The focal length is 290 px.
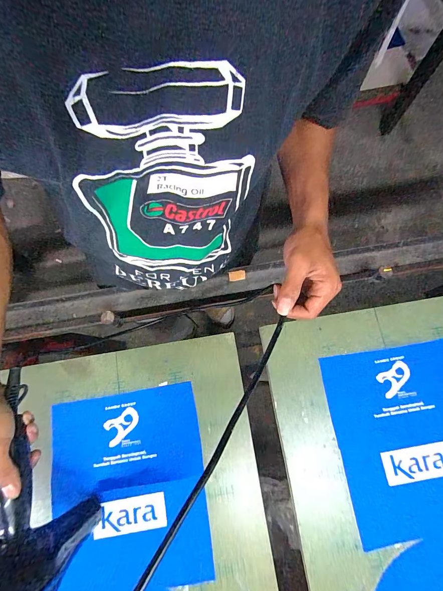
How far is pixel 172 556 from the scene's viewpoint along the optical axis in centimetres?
46.6

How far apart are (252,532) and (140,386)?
1.001 feet

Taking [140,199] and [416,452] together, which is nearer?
[140,199]

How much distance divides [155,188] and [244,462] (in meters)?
0.461

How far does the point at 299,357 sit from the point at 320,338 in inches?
2.17

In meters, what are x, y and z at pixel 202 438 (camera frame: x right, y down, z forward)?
(-0.034, 0.251, 0.502)

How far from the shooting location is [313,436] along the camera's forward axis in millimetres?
504

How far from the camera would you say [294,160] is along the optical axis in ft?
1.234

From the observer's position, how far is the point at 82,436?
50.6 centimetres

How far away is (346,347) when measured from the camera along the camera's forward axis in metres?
0.533

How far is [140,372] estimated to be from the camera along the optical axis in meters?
0.529

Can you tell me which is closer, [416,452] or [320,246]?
[320,246]

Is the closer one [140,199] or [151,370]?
[140,199]

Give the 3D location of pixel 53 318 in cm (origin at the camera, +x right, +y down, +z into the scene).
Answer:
(-32.6, 4.4, 55.8)

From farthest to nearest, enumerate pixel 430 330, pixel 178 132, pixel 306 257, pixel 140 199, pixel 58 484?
pixel 430 330, pixel 58 484, pixel 306 257, pixel 140 199, pixel 178 132

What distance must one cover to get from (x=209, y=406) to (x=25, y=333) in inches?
14.63

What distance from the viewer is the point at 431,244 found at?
568mm

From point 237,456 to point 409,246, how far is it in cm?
51.6

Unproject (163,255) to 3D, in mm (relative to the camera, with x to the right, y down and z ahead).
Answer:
(-72, -49, 356)

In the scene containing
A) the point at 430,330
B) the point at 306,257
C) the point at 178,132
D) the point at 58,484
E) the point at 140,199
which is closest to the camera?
the point at 178,132

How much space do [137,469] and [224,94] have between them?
1.800ft

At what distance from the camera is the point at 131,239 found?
339mm

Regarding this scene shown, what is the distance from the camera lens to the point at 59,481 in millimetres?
487
